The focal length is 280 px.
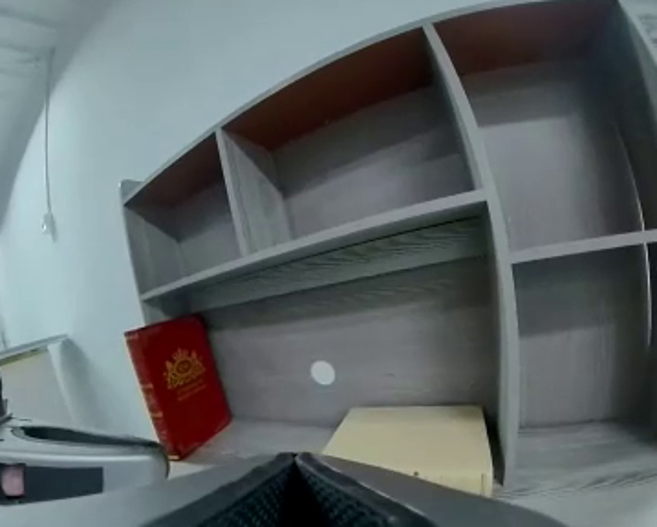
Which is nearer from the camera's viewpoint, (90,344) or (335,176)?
(335,176)

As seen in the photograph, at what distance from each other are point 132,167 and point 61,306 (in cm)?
94.3

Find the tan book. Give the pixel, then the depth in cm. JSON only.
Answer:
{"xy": [416, 443], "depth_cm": 30.9}

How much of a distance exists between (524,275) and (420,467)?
294 millimetres

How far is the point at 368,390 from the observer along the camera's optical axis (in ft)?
1.463

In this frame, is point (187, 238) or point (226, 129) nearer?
point (226, 129)

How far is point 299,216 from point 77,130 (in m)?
1.136

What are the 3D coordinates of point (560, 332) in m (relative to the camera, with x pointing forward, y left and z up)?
(0.330, -0.337, -0.084)

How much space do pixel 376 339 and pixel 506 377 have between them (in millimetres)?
215

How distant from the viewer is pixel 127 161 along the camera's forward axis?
27.12 inches

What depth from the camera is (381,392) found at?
437 millimetres

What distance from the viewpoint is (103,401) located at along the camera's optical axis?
34.64 inches

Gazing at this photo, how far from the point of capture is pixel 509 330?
247 millimetres

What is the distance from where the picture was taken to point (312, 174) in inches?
18.69

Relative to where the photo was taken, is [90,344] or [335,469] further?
[90,344]

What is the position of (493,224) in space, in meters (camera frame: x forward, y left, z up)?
(0.253, -0.159, 0.042)

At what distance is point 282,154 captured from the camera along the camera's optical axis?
1.613 ft

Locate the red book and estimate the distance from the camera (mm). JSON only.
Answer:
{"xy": [174, 381], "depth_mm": 452}

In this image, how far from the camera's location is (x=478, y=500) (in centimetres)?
5.6
